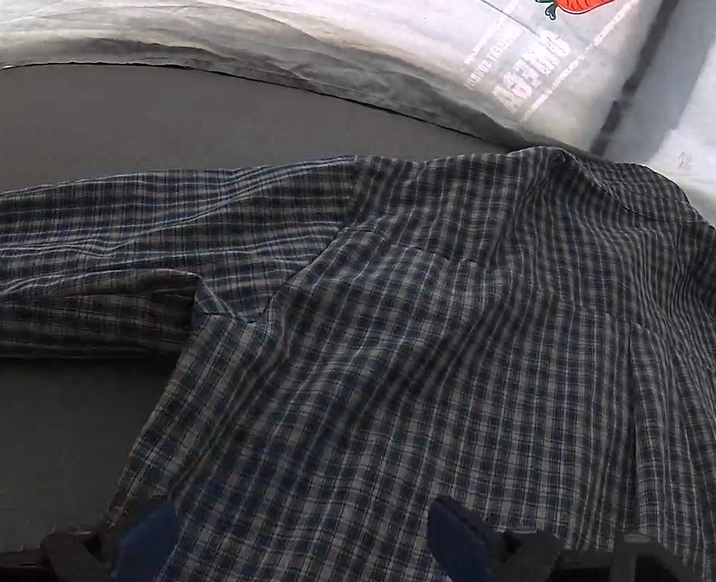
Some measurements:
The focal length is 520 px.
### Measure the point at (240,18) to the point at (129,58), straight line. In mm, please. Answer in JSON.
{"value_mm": 111}

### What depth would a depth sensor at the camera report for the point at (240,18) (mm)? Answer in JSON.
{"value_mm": 423}

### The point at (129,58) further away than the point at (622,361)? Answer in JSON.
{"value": true}

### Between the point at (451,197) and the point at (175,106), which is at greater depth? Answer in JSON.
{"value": "point at (175,106)"}

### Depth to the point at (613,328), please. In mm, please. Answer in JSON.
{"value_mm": 279}

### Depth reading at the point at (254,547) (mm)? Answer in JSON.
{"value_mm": 163}

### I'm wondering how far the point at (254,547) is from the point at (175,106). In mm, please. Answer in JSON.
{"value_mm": 331}

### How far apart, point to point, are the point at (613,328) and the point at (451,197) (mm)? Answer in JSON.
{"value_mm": 123}

